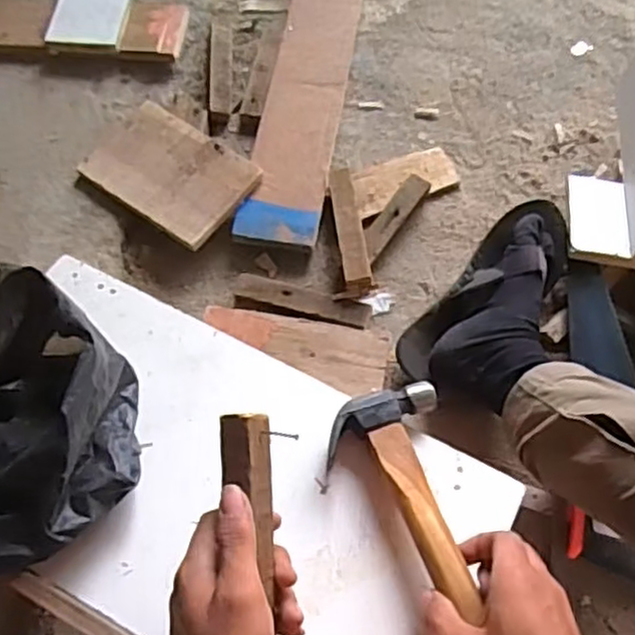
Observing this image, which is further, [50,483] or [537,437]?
[537,437]

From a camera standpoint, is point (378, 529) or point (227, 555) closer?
point (227, 555)

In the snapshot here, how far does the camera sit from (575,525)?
72.6 cm

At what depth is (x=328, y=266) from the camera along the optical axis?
2.972 feet

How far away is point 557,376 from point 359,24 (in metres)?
0.666

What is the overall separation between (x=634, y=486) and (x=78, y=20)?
0.948 metres

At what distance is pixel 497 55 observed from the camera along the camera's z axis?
41.99 inches

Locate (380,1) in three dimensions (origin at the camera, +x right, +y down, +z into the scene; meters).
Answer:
(0.099, -0.496, 1.122)

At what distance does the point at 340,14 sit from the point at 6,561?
0.916 meters

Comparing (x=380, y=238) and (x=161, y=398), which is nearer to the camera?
(x=161, y=398)

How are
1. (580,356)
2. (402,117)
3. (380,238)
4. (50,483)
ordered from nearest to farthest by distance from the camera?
(50,483), (580,356), (380,238), (402,117)

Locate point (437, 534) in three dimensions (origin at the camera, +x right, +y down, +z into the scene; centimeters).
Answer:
(8.0, 14.5, 46.1)

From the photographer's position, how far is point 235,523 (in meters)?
0.383

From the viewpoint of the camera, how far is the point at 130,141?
94.6 cm

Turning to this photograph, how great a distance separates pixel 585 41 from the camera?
1.080 metres

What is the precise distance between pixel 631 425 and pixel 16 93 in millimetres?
904

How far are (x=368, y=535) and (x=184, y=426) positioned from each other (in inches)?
6.37

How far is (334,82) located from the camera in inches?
40.44

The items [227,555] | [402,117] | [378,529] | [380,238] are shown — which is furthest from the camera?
[402,117]

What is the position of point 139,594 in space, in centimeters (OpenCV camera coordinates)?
(-12.2, 19.0, 47.3)

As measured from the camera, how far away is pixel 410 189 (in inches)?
35.90

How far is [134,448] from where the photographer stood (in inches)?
20.17

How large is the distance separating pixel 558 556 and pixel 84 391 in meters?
0.529
